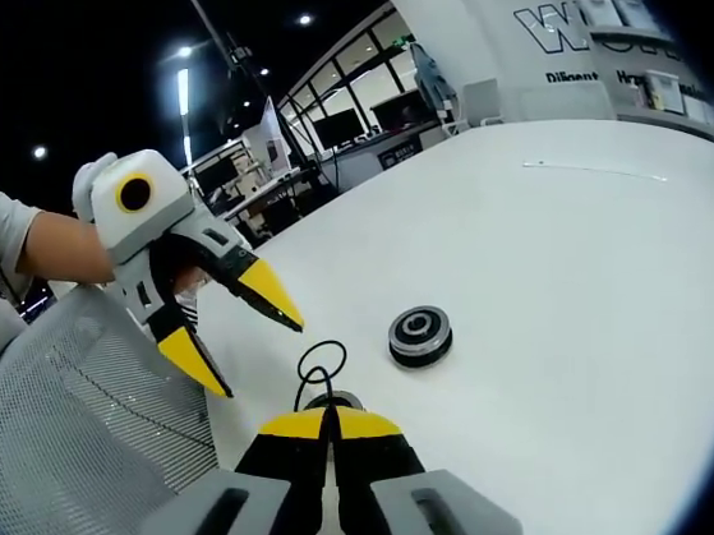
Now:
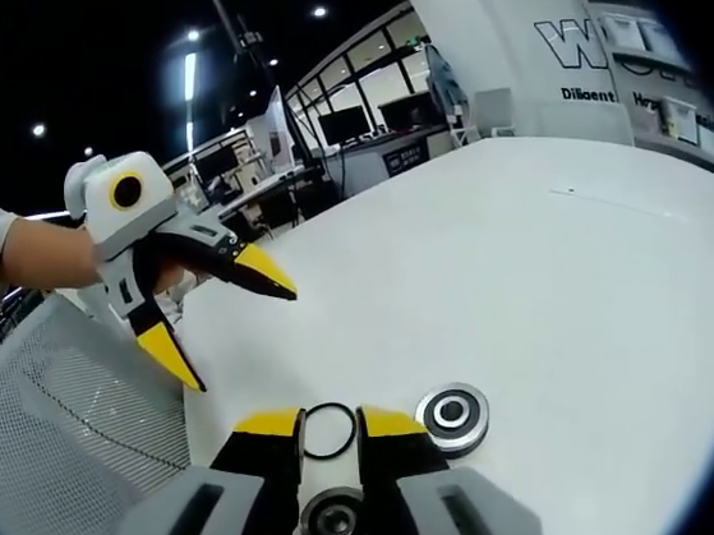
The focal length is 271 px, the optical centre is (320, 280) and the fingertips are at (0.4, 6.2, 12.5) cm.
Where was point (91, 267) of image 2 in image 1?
[107, 266]
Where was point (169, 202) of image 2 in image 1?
[182, 201]
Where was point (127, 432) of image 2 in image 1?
[151, 408]
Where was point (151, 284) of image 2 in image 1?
[170, 284]
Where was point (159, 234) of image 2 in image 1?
[173, 235]
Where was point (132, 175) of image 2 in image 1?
[139, 176]
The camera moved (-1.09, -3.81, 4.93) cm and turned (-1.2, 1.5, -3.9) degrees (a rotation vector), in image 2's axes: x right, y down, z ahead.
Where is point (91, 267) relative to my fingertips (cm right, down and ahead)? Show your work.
In image 1: (107, 266)
Lens distortion: too large to triangulate
Estimated depth ≈ 18.4 cm
Right of the camera ≈ -21.2 cm
Down from the camera ≈ -1.2 cm
Offset = (right, down, depth) − fingertips = (-21.2, -1.2, 18.4) − (0.4, 6.2, 12.5) = (-21.6, -7.4, 5.9) cm
Between the fingers? no
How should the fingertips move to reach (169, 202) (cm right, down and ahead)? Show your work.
In image 1: (182, 201)
Lens distortion: too large to triangulate
Estimated depth ≈ 18.7 cm
Right of the camera ≈ -12.1 cm
Down from the camera ≈ -6.3 cm
Offset = (right, down, depth) − fingertips = (-12.1, -6.3, 18.7) − (0.4, 6.2, 12.5) = (-12.5, -12.5, 6.2) cm
Between the fingers? no
